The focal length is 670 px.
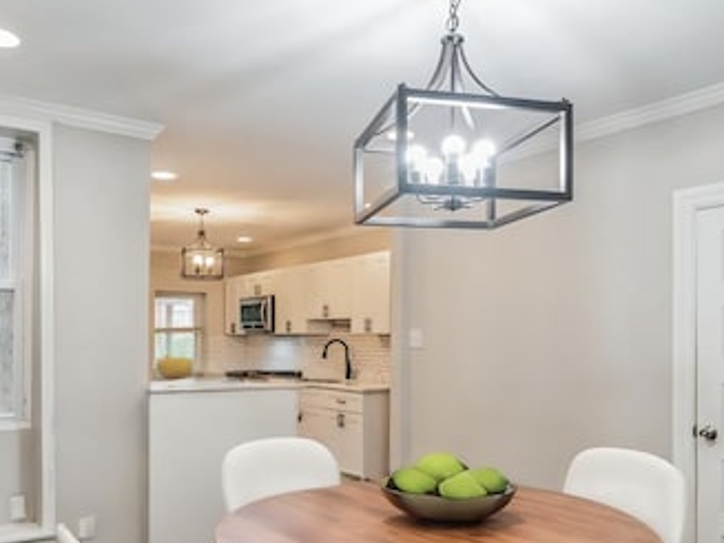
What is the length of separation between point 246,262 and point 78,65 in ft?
20.0

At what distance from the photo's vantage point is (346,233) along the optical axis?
6.90 meters

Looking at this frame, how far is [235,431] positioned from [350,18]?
86.0 inches

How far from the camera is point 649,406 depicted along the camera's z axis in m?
3.12

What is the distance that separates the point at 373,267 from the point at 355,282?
0.94ft

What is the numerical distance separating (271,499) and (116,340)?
1606 mm

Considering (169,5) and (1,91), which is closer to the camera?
(169,5)

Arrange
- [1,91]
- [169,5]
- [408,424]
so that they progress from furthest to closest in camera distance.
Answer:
[408,424] > [1,91] > [169,5]

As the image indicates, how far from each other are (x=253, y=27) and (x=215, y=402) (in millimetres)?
1917

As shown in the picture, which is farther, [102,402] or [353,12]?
[102,402]

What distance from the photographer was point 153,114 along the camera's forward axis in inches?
130

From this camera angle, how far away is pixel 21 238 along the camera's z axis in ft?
10.5

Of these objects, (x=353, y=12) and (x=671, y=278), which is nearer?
(x=353, y=12)

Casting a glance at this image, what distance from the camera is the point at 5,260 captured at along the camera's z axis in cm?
319

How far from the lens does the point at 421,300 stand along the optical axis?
173 inches

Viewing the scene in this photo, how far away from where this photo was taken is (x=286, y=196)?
5238mm

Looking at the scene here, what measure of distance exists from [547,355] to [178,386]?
1977mm

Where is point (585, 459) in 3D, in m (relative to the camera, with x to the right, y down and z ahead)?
(0.84, 0.71, 2.47)

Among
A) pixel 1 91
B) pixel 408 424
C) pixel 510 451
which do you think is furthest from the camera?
pixel 408 424

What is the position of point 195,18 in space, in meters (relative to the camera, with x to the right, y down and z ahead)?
(-0.56, -0.84, 2.35)

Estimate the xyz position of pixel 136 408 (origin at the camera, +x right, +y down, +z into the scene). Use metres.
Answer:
(-1.16, 0.71, 3.35)

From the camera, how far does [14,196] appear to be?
10.6ft

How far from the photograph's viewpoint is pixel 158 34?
2464 millimetres
